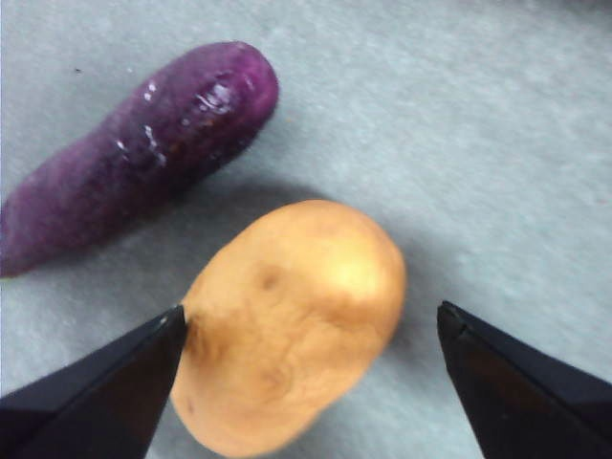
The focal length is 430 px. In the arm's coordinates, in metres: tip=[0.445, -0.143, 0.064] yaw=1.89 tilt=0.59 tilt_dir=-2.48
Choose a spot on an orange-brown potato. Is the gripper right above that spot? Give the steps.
Orange-brown potato: pixel (296, 315)
Where the gripper would land: (313, 317)
Error right in the image ≈ -0.004 m
Error up in the image ≈ 0.001 m
Image right, in the arm's axes = (cos(yaw), sin(yaw)) = (cos(1.89), sin(1.89)) = (-0.314, 0.949)
Image up, in the arm's axes = (-sin(yaw), cos(yaw)) = (-0.949, -0.314)
Move = error right · image right + error up · image up = -0.004 · (-0.314, 0.949) + 0.001 · (-0.949, -0.314) = (0.000, -0.004) m
Target = tip + move = (0.445, -0.143) + (0.000, -0.004) = (0.445, -0.147) m
Length of the move = √(0.000² + (-0.004)²) = 0.004 m
Lined up (within 0.02 m)? 0.004 < 0.02, so yes
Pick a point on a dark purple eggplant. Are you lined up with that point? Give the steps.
Dark purple eggplant: pixel (134, 154)
Where the gripper would land: (313, 317)
Error right in the image ≈ -0.072 m
Error up in the image ≈ 0.063 m
Image right, in the arm's axes = (cos(yaw), sin(yaw)) = (cos(1.89), sin(1.89)) = (-0.314, 0.949)
Image up, in the arm's axes = (-sin(yaw), cos(yaw)) = (-0.949, -0.314)
Move = error right · image right + error up · image up = -0.072 · (-0.314, 0.949) + 0.063 · (-0.949, -0.314) = (-0.037, -0.088) m
Target = tip + move = (0.445, -0.143) + (-0.037, -0.088) = (0.408, -0.231) m
Length of the move = √((-0.037)² + (-0.088)²) = 0.095 m
Lined up (within 0.02 m)? 0.095 ≥ 0.02, so no
